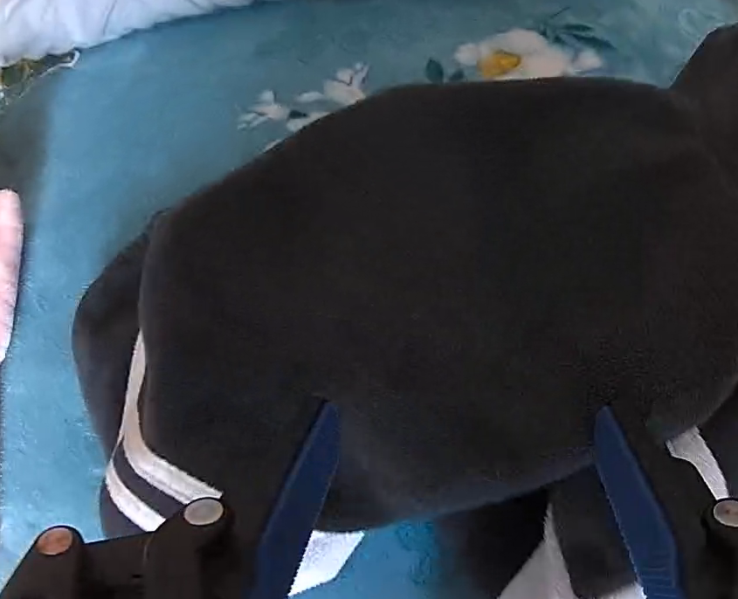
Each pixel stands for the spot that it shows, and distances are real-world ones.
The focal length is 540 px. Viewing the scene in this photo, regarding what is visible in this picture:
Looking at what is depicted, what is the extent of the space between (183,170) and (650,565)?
1.010 feet

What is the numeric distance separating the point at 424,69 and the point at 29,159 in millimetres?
294

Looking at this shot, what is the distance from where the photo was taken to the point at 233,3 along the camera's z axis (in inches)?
13.65

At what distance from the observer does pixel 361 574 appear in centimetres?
20.9

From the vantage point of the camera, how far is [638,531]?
0.076 m

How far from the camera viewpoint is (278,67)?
329 millimetres

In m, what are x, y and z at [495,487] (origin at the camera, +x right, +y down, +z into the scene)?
(0.033, 0.052, 0.136)

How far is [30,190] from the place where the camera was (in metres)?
0.319

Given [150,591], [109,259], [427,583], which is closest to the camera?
[150,591]

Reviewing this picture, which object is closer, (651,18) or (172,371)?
(172,371)

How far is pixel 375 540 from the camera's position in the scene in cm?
21.4

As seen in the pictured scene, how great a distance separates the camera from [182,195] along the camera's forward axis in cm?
29.9

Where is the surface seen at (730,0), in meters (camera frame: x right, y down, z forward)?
(0.291, -0.247, 0.315)

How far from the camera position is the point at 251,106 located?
1.046 feet

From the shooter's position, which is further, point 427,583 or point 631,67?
point 631,67

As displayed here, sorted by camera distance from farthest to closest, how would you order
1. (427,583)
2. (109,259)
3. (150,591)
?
1. (109,259)
2. (427,583)
3. (150,591)

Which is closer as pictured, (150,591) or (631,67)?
(150,591)

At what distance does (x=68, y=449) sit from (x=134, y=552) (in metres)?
0.214

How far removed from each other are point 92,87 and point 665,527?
16.92 inches

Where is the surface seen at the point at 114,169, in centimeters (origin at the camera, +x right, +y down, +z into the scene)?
(-16.9, -8.0, 31.4)

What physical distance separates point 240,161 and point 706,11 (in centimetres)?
36.5

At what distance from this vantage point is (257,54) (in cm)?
33.7

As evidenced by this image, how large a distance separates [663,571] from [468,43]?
331mm
